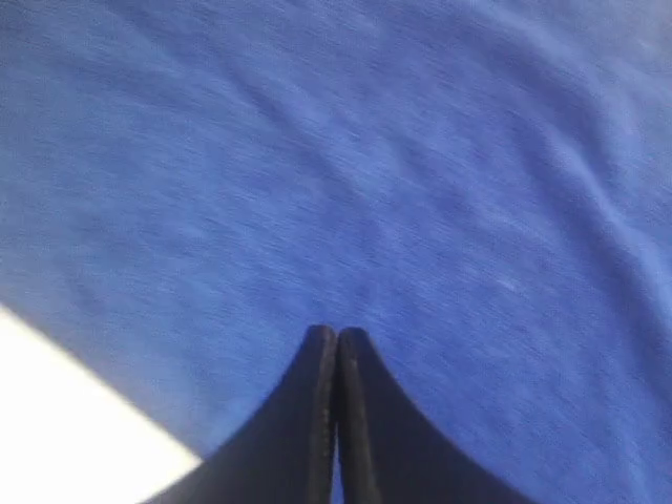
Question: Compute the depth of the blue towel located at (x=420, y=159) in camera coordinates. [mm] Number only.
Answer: 205

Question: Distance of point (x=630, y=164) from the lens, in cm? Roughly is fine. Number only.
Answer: 23

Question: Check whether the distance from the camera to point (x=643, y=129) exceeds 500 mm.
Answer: No.

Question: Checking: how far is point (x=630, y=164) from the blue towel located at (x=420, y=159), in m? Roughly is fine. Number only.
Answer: 0.10

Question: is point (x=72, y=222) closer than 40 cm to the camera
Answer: Yes.

